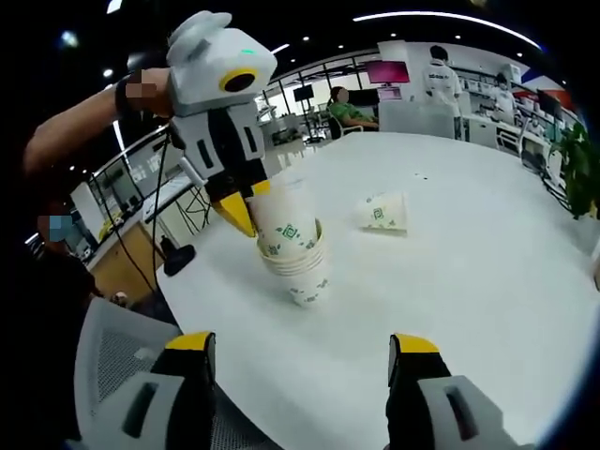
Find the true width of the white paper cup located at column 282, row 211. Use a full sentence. In reality, the white paper cup located at column 282, row 211 is 5.9 centimetres wide.
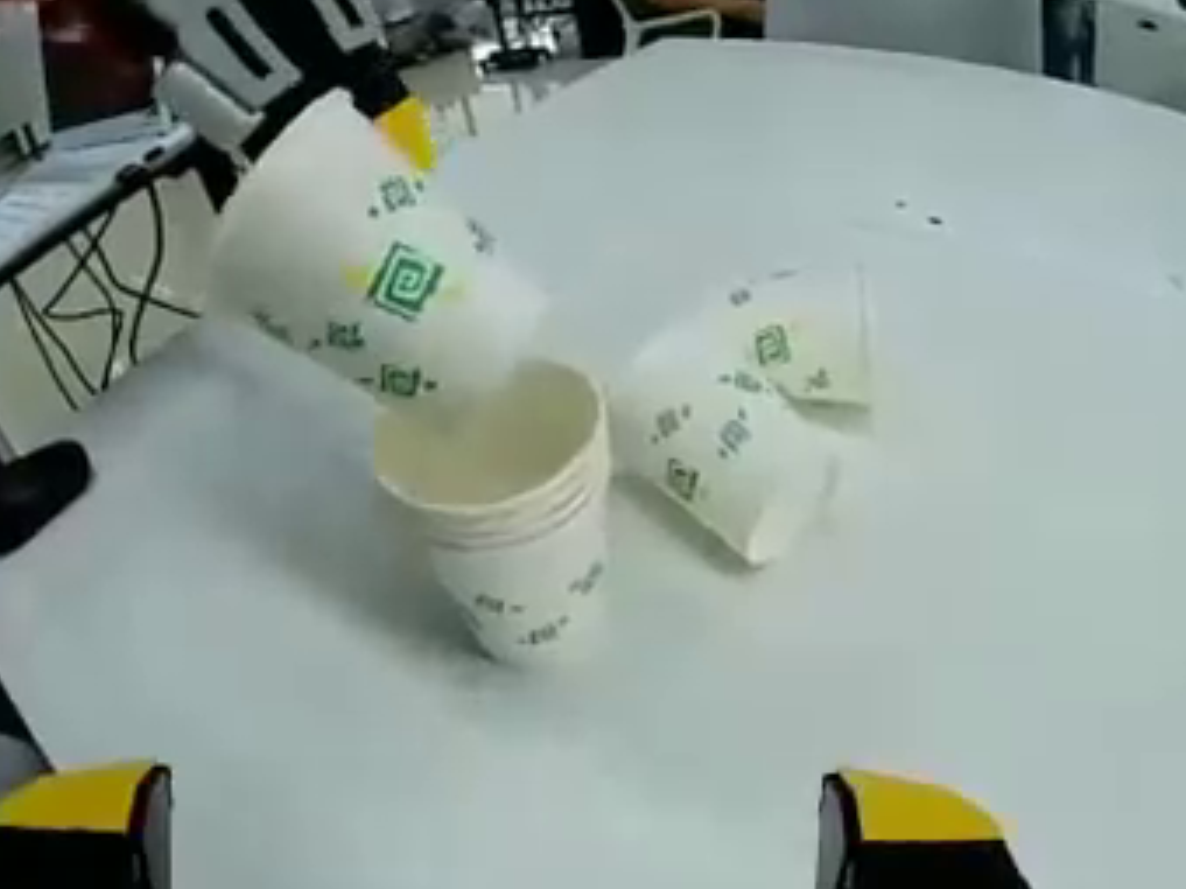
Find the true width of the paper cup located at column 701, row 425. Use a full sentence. In reality, the paper cup located at column 701, row 425 is 5.9 centimetres wide.
